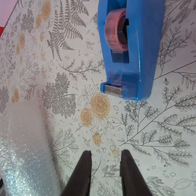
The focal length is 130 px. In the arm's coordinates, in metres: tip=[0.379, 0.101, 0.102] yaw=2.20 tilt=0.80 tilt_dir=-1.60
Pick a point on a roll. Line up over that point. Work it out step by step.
Roll: pixel (23, 152)
Where the gripper would land: (152, 126)
Gap right in the image ≈ -0.250 m
Gap up in the image ≈ -0.088 m
Image right, in the arm's axes = (cos(yaw), sin(yaw)) = (cos(2.20), sin(2.20)) = (-0.589, 0.808)
Image up, in the arm's axes = (-sin(yaw), cos(yaw)) = (-0.808, -0.589)
Move = gap right * image right + gap up * image up = -0.250 * (-0.589, 0.808) + (-0.088) * (-0.808, -0.589) = (0.218, -0.150) m
Goal = tip + move = (0.379, 0.101) + (0.218, -0.150) = (0.597, -0.049) m
Length of the move = sqrt(0.218^2 + (-0.150)^2) = 0.265 m
Lined up to begin with (within 0.02 m)? 0.265 >= 0.02, so no
